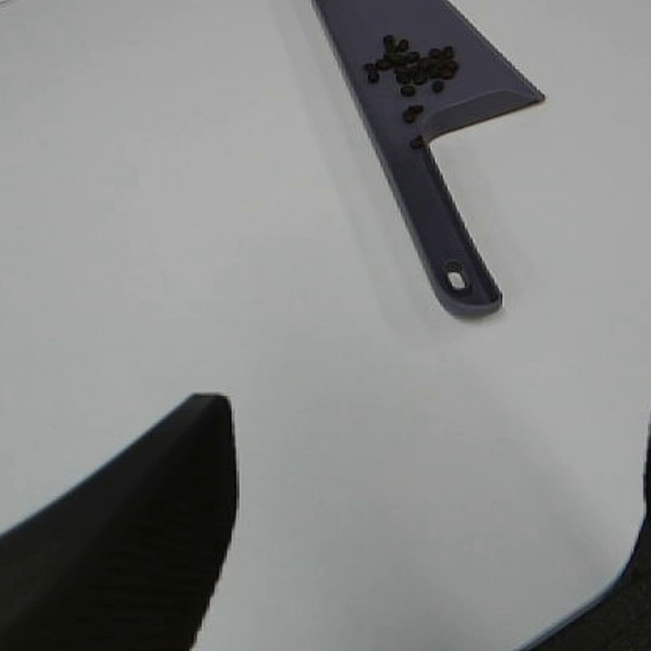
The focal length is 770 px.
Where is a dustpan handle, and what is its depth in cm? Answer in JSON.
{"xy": [448, 237], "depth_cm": 42.5}
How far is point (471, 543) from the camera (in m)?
0.339
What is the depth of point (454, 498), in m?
0.352
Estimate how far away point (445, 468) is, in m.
0.361
